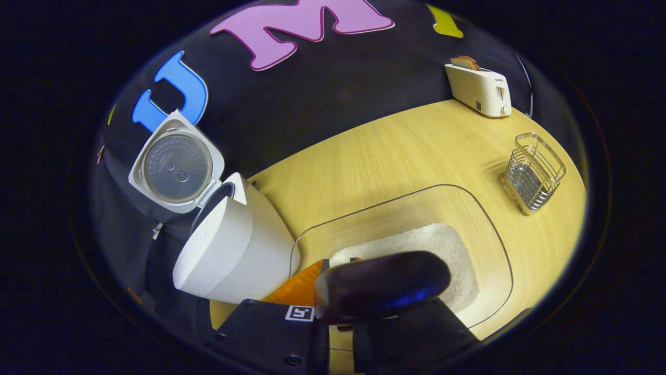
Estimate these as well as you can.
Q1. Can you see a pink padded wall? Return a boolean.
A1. False

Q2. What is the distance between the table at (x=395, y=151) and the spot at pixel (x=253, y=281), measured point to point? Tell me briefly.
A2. Somewhere around 16 inches.

